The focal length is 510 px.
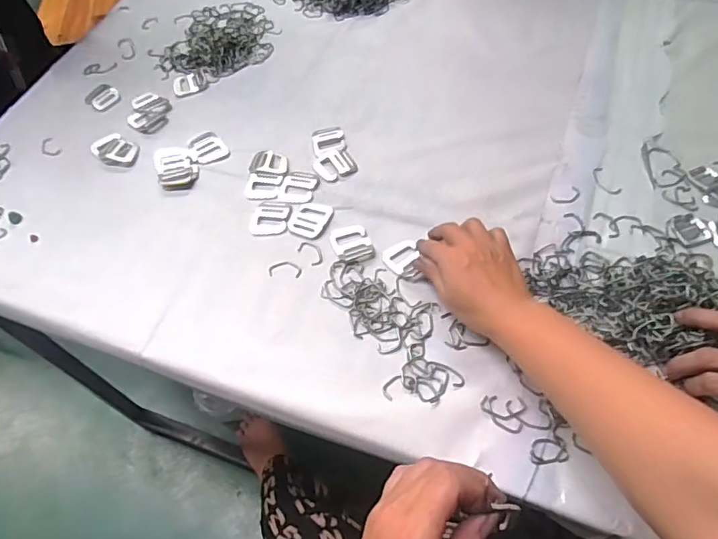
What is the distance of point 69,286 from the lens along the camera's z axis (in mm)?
558

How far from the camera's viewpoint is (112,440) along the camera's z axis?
1330mm

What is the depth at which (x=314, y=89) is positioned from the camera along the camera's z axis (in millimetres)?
696

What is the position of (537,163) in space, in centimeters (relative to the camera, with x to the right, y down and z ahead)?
(21.1, -12.5, 60.5)

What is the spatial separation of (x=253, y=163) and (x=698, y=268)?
19.63 inches

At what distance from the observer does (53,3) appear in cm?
121.0

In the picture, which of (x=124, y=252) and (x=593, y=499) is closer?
(x=593, y=499)

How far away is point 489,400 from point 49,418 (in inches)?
51.15

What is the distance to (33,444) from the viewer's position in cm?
132.0

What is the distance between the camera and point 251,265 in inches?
21.98

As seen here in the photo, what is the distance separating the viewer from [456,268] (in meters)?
0.463

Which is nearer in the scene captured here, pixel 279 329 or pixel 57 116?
pixel 279 329

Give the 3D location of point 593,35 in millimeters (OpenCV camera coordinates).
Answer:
(340, -340, 734)

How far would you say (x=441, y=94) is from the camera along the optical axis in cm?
67.7

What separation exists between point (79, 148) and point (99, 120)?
56 mm

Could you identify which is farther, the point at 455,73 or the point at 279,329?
the point at 455,73

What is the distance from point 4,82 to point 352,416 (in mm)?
792

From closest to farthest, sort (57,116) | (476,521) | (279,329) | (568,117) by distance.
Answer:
(476,521)
(279,329)
(568,117)
(57,116)

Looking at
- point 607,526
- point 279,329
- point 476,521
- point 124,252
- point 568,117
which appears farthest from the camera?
point 568,117

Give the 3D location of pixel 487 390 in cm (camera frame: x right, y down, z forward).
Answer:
(11.4, 10.6, 46.5)

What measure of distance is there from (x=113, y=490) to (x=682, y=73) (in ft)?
4.743

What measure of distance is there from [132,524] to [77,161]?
92.8 centimetres

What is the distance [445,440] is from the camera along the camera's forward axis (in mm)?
439
